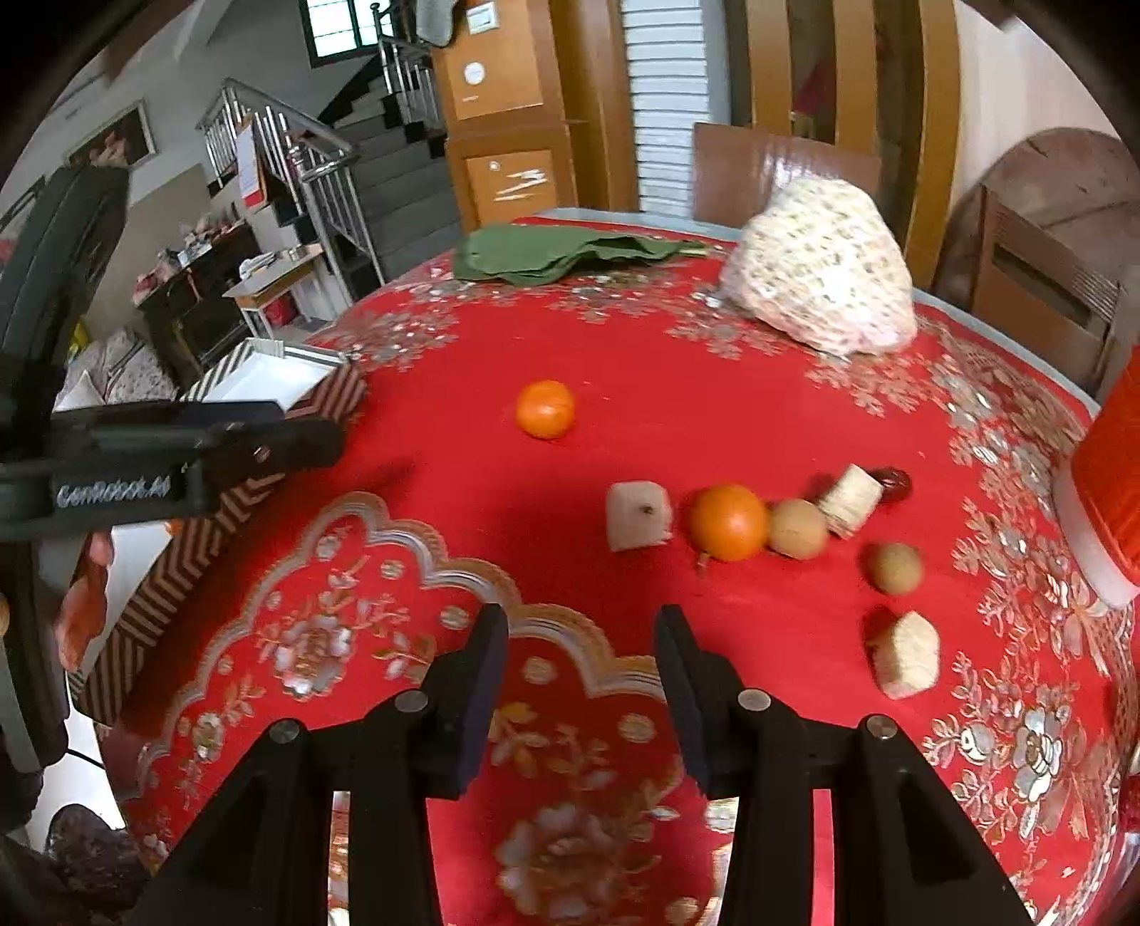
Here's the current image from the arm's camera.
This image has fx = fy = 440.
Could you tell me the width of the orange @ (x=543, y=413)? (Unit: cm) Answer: 3.1 centimetres.
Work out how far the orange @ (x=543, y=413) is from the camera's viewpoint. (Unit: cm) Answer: 22.5 centimetres.
